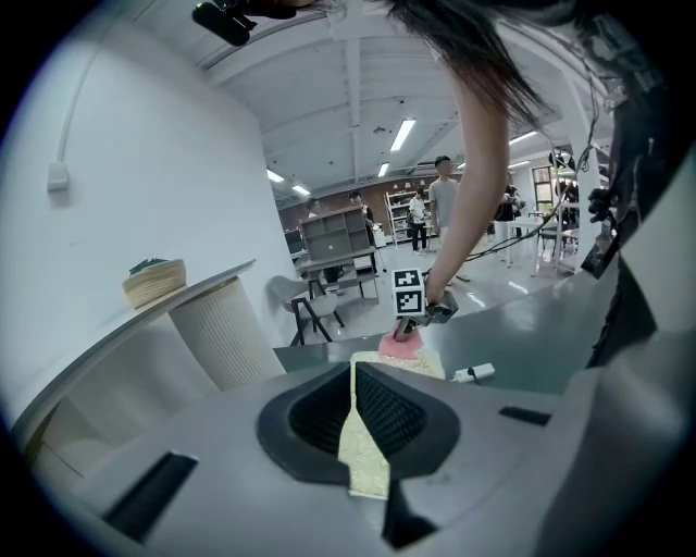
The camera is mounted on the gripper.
The additional distance from the camera to the seat at (430, 362), beyond the spot at pixel (415, 298), is 6.8 cm.
Looking through the camera, the cloth at (399, 345) is about 42.4 cm away.
The depth at the spot at pixel (245, 296) is 56.5 cm.
Of the spot at pixel (378, 214) and the spot at pixel (347, 229), nearest the camera position is the spot at pixel (347, 229).
In the real scene, the spot at pixel (214, 319) and the seat at (430, 362) are separated by 63.3 cm, point to point.
Along the camera's viewing axis, the spot at pixel (248, 224) is 131.1 cm out.
Of the spot at pixel (339, 248) and the spot at pixel (214, 319), nearest the camera position is the spot at pixel (214, 319).
